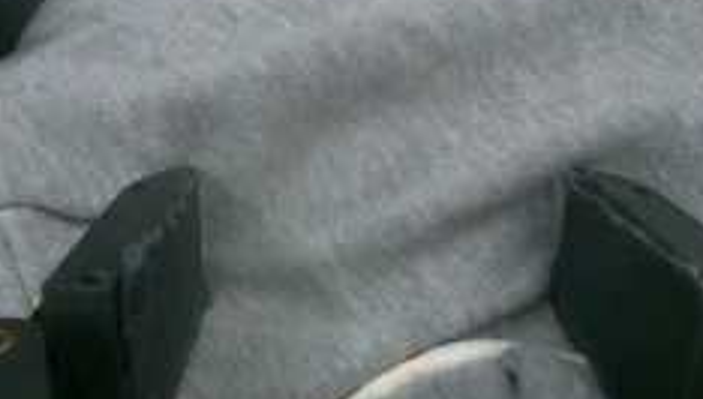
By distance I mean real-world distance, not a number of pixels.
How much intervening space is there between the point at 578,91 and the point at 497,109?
14 millimetres

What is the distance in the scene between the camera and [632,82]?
0.349 feet

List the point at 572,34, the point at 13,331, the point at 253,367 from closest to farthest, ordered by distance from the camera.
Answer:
the point at 13,331 < the point at 253,367 < the point at 572,34

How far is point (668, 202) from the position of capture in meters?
0.083

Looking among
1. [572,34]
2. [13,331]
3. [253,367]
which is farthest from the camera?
[572,34]

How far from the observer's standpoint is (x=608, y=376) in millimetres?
80

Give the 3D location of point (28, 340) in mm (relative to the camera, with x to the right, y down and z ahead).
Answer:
(-30, 13, 60)

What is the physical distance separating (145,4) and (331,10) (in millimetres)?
35

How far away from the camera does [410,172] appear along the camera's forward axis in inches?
3.83

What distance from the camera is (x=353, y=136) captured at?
10.0 cm

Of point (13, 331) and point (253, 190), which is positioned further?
point (253, 190)

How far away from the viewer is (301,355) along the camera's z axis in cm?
8.4

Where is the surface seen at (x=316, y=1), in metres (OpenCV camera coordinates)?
(-0.006, -0.037, 0.119)

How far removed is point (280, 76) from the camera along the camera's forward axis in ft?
0.329

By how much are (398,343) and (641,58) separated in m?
0.065

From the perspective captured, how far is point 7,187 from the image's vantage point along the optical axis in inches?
3.61

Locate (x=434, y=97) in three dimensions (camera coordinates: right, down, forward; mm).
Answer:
(13, -16, 104)

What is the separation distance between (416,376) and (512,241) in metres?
0.025

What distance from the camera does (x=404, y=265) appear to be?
0.300ft

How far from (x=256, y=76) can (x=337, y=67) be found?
13mm

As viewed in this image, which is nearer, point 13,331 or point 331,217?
point 13,331

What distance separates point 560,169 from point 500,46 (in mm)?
25
